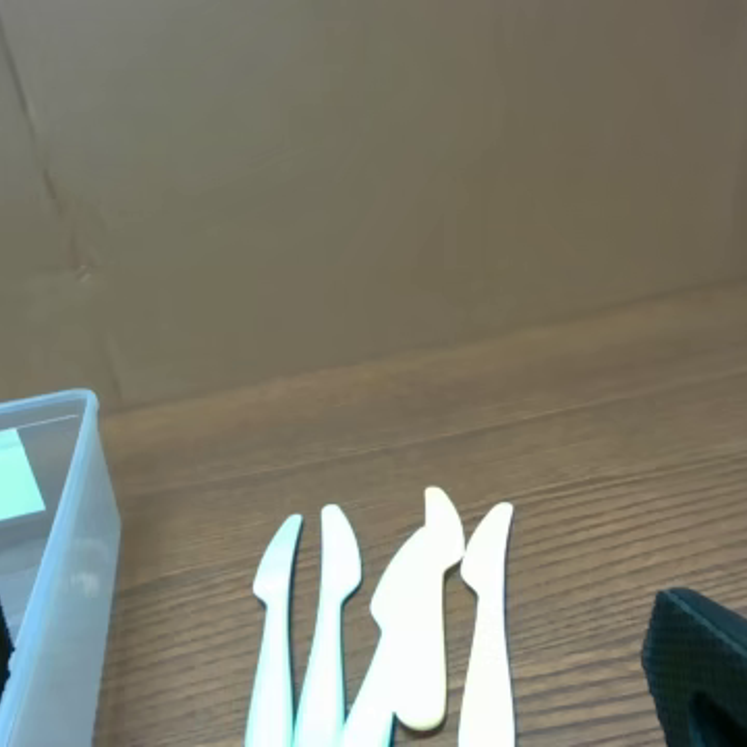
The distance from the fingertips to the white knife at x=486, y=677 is 241mm.
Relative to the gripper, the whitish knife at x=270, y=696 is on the left.
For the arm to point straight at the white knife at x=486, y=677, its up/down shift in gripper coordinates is 178mm down.
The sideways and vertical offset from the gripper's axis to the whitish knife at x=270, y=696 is 23mm left and 194mm down.
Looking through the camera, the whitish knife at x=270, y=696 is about 310mm away.
